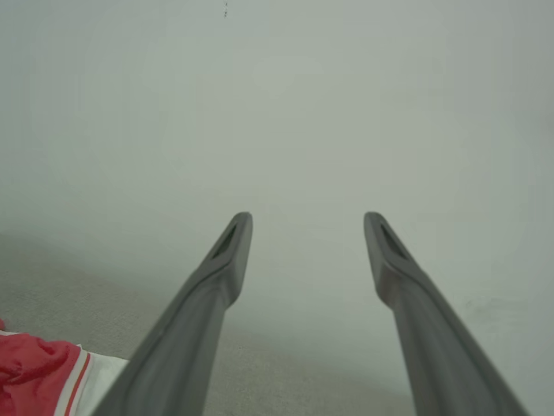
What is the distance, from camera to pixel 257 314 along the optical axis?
62.0 cm

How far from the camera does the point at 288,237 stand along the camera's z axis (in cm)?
57.6

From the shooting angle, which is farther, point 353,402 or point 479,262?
point 479,262

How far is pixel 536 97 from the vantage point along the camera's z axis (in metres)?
0.425

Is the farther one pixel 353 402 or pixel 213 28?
pixel 213 28

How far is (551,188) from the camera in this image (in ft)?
1.443

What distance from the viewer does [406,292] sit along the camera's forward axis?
74 millimetres

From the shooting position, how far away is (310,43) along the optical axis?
20.05 inches

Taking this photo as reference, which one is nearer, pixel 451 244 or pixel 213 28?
pixel 451 244

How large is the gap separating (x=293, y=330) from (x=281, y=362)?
0.681ft

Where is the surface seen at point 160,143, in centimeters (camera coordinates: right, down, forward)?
(-24.2, -13.7, 61.4)

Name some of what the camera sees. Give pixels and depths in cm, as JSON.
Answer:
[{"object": "garment", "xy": [6, 370], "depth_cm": 25.6}]

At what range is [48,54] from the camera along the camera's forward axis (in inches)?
25.61

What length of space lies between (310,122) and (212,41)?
0.252 meters

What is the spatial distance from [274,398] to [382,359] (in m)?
0.332

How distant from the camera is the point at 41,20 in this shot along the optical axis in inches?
25.27

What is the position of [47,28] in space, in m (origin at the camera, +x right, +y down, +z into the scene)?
(-0.509, -0.399, 0.641)

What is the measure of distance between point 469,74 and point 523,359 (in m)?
0.561
